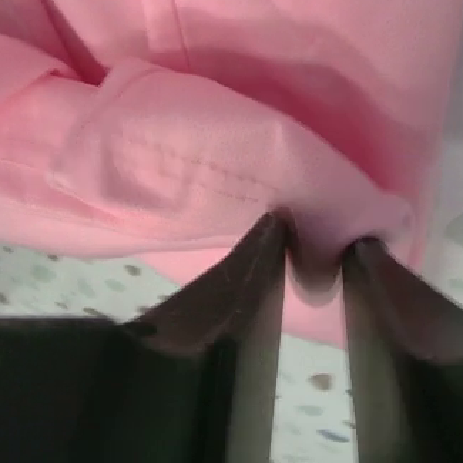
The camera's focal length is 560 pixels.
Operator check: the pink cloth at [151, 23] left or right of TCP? My answer: left.
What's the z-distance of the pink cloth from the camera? I'd say 16.2cm.
